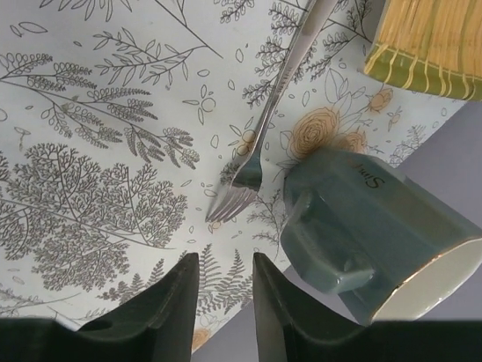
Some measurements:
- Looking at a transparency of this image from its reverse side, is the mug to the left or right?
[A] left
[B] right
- [A]
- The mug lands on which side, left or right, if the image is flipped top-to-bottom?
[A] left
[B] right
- [B]
